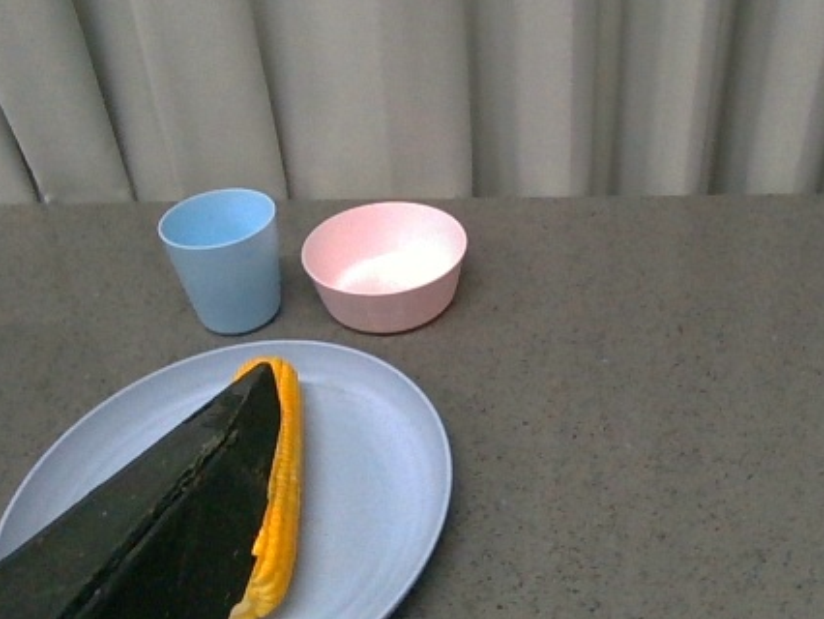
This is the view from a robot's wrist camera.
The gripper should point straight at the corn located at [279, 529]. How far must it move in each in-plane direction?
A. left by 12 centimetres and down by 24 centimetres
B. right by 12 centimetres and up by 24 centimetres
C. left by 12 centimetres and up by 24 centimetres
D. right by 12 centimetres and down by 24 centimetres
A
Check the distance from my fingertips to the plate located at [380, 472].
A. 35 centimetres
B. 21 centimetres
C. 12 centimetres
A
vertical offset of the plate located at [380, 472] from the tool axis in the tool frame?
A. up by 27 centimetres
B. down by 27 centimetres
B
